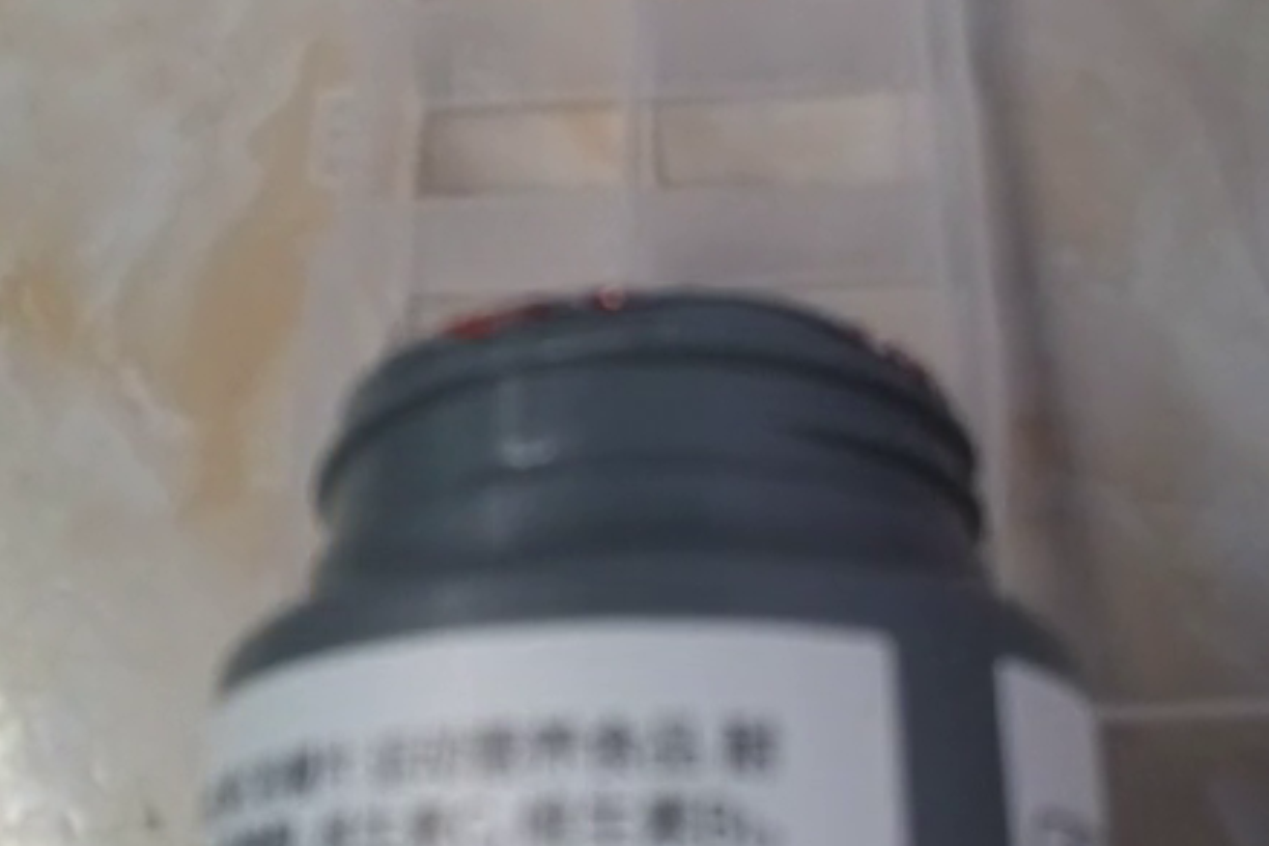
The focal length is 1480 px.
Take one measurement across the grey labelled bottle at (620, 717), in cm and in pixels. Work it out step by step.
Real size ~ 4.4 cm
Edge pixels: (215, 717), (1087, 717)
Size in pixels = 1087 - 215 = 872 px
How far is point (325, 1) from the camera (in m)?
0.186
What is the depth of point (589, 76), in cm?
17.6
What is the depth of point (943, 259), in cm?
16.1
